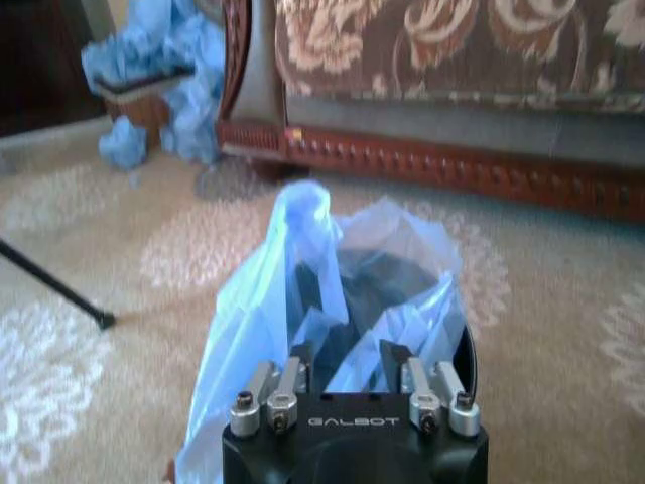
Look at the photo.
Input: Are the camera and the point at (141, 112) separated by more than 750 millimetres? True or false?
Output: True
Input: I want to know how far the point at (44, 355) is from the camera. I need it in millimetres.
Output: 665 millimetres
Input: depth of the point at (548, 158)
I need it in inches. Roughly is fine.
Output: 28 inches
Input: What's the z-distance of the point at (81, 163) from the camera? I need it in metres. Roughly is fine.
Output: 1.31 metres
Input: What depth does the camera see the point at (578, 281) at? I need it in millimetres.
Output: 681 millimetres
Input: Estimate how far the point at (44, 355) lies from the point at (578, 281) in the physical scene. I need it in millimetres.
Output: 1112 millimetres
